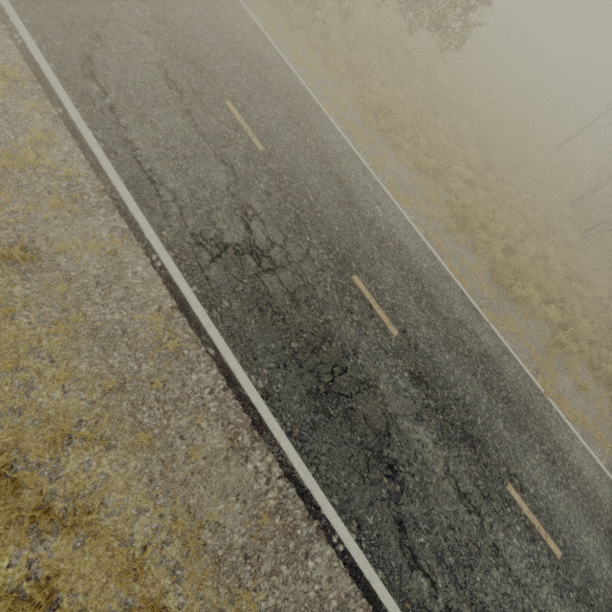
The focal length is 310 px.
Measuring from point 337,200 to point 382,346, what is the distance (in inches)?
167

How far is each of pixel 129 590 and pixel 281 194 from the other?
7.62 metres

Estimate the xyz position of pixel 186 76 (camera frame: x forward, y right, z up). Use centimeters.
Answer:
(800, -311, 601)

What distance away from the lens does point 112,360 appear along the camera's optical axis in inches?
193

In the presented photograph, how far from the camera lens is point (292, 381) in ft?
19.1

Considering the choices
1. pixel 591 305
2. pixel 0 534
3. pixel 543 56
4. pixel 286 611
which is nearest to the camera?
pixel 0 534

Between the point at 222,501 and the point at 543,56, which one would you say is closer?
the point at 222,501

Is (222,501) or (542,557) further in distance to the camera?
(542,557)

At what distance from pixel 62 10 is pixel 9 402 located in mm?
9000

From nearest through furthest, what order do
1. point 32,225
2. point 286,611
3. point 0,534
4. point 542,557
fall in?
point 0,534, point 286,611, point 32,225, point 542,557

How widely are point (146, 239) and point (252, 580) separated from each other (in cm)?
593

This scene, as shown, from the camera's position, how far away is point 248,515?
480 cm

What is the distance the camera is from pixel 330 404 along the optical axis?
5930mm

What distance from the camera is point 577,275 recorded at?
13.6 m

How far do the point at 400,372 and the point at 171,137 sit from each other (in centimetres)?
746

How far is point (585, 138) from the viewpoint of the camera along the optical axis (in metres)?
24.7

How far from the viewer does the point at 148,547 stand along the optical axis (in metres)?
4.07

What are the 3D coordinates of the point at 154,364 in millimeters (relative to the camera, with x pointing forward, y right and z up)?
(5133, -2542, -986)

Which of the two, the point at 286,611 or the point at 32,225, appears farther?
the point at 32,225

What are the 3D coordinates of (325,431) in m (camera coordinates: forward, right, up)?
(5.68, 0.36, -2.33)

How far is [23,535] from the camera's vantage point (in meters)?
3.77

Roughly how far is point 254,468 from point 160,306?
3.27 m

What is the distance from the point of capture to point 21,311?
15.3 ft
